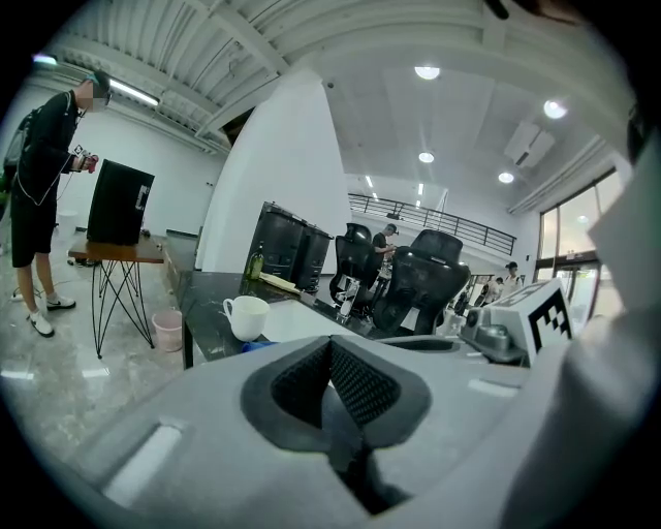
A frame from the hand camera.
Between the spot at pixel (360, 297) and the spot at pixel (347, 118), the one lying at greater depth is the spot at pixel (347, 118).
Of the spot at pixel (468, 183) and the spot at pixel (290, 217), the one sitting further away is the spot at pixel (468, 183).
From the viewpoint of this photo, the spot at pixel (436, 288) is eighty-nine centimetres away.
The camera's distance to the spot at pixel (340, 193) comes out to three hundred fifty centimetres.
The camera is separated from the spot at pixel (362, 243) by one hundred forty-one centimetres.
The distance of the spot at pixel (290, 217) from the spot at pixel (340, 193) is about two hundred forty-one centimetres.
